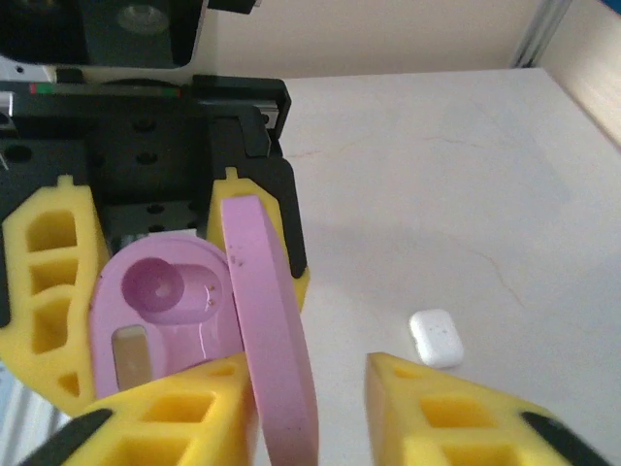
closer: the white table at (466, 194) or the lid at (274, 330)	The lid.
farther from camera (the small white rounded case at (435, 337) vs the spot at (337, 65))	The spot at (337, 65).
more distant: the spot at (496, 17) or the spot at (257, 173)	The spot at (496, 17).
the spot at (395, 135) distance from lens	0.594m.
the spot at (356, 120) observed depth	0.610m.
